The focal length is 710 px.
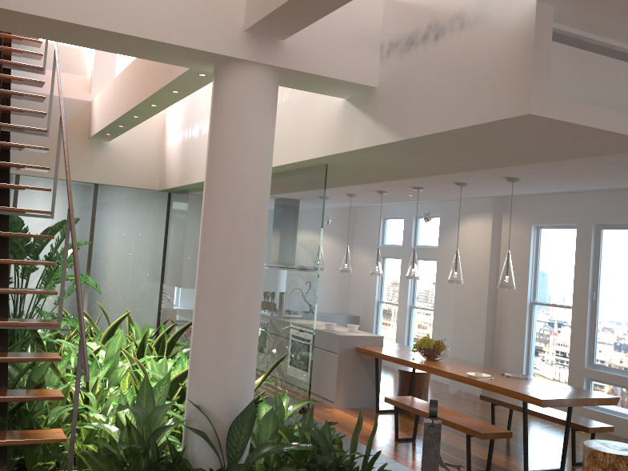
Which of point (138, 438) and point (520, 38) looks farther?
point (138, 438)

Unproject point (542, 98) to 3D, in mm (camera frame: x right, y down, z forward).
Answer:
(874, -525, 2711)

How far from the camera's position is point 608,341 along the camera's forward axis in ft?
26.5

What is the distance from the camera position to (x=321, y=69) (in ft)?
11.6

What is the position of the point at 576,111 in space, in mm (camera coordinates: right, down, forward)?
(1037, -490, 2795)

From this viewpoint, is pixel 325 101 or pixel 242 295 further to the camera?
pixel 325 101

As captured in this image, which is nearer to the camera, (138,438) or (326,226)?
(138,438)

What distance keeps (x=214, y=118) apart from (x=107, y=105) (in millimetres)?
3266

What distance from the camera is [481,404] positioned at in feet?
29.7

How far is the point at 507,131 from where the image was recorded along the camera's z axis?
3045mm

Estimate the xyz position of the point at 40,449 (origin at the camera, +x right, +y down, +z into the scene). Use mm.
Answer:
(-1490, 1163, 3885)

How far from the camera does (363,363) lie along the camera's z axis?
325 inches

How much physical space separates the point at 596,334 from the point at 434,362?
2230 millimetres

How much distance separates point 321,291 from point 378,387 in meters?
4.95

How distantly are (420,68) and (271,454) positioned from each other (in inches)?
79.0

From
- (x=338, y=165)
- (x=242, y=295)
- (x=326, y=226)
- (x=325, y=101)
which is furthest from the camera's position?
(x=326, y=226)

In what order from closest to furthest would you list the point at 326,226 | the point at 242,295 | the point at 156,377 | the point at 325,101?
the point at 242,295
the point at 325,101
the point at 156,377
the point at 326,226

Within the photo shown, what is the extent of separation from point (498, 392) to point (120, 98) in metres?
4.03

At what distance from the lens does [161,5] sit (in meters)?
3.17

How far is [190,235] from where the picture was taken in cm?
687

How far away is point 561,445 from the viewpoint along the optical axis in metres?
7.15

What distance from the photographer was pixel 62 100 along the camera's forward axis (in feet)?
16.4

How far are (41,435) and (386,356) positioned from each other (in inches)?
184
